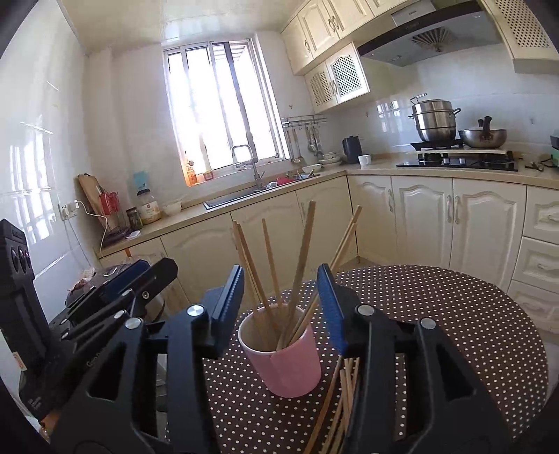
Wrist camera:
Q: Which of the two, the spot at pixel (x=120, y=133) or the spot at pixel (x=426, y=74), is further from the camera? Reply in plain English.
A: Of the spot at pixel (x=120, y=133) and the spot at pixel (x=426, y=74), the more remote from the camera is the spot at pixel (x=120, y=133).
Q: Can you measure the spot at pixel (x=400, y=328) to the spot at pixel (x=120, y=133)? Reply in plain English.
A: The actual distance between the spot at pixel (x=400, y=328) and the spot at pixel (x=120, y=133) is close to 1.97 m.
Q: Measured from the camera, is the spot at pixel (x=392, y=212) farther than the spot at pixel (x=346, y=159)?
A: No.
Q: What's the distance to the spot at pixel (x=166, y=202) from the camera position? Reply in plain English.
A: Relative to the camera, the spot at pixel (x=166, y=202) sits at a depth of 1.56 m.
